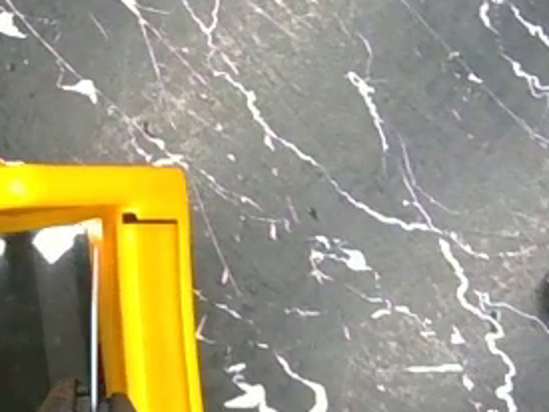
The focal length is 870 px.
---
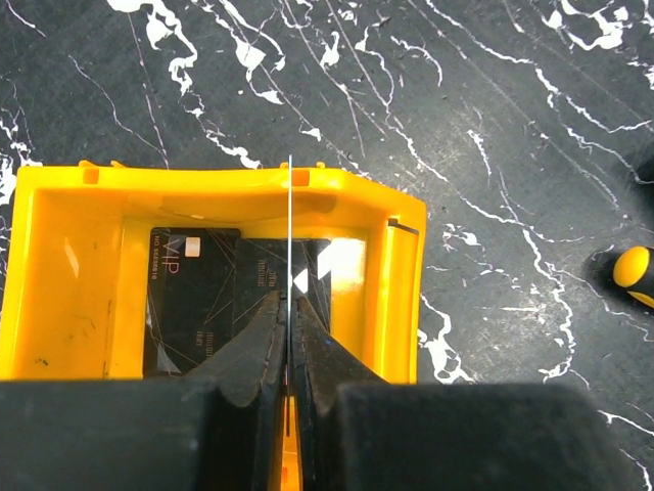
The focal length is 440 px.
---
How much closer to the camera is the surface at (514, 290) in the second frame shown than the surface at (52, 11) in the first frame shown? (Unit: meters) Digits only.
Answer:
0.039
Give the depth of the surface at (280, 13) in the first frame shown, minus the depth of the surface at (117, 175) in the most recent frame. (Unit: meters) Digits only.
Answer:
0.112
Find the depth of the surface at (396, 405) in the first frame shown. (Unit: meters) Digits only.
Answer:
0.294
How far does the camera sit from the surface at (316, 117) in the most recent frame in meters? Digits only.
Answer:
0.255
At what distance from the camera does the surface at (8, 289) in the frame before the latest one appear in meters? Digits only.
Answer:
0.273
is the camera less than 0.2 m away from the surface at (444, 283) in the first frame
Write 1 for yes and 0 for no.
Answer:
0
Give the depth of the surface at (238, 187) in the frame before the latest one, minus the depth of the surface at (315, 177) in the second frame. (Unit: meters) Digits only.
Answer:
0.115
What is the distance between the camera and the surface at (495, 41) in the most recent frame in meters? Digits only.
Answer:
0.254
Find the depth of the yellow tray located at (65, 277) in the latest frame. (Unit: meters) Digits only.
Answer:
0.200
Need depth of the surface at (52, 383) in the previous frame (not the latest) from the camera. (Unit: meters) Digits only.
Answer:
0.274
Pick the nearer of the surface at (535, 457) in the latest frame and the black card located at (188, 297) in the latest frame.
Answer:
surface at (535, 457) in the latest frame
